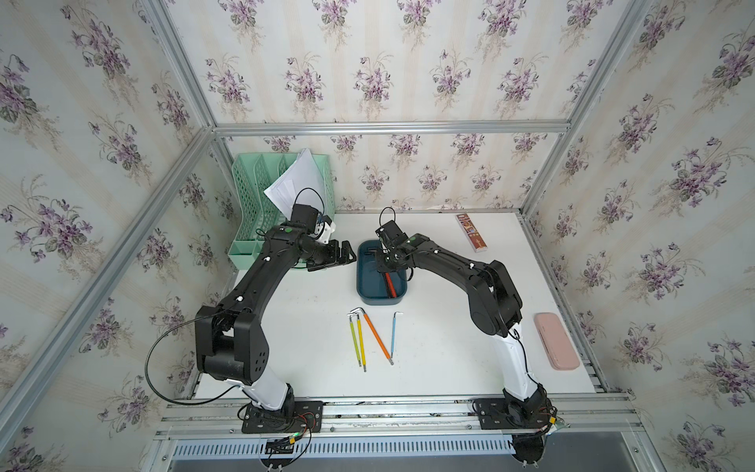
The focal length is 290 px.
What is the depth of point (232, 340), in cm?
48.0
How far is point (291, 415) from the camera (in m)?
0.683
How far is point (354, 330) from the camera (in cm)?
90.0
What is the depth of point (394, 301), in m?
0.952
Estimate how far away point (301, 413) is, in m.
0.746
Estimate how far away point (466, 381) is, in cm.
82.0
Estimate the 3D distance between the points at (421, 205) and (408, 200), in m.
0.063
